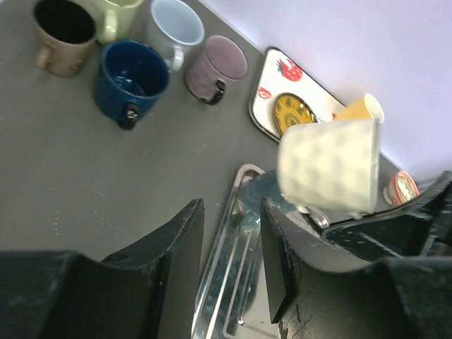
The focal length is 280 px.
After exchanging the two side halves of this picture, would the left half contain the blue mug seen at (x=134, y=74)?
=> no
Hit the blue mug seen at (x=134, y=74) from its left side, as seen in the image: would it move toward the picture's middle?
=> yes
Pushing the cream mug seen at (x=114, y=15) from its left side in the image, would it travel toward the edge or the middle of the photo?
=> the middle
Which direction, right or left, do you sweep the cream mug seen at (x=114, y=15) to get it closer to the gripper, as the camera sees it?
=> right
